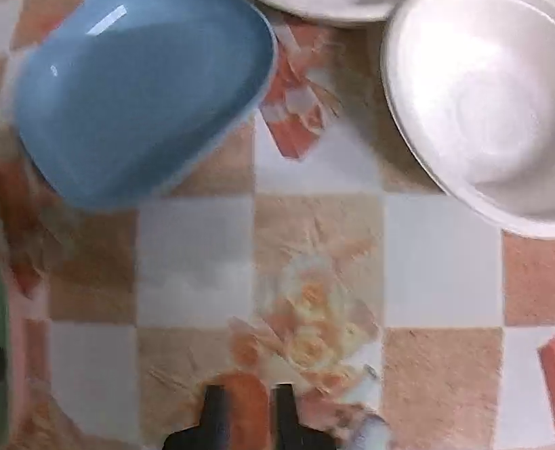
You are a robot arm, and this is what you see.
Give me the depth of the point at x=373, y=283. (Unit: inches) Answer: 7.7
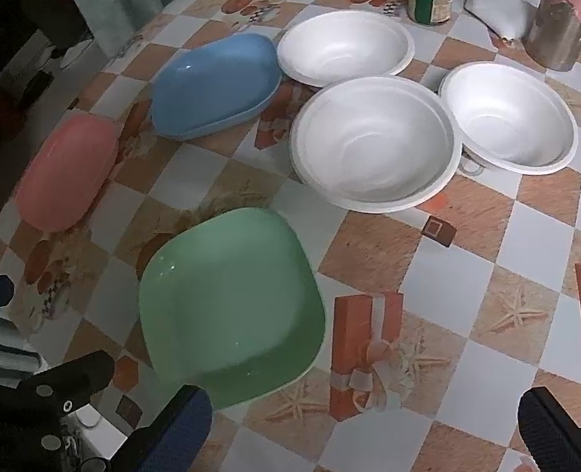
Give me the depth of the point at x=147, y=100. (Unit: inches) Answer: 16.3
